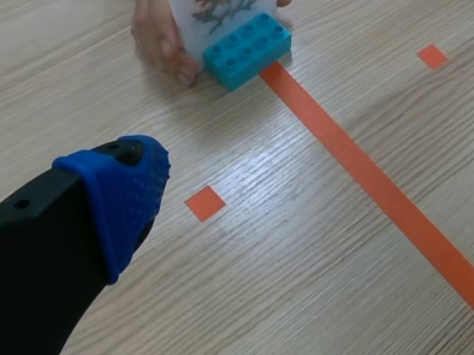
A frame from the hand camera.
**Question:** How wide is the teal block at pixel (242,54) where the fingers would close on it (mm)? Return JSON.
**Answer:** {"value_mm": 37}

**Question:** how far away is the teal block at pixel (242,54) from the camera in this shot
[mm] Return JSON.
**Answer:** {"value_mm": 355}

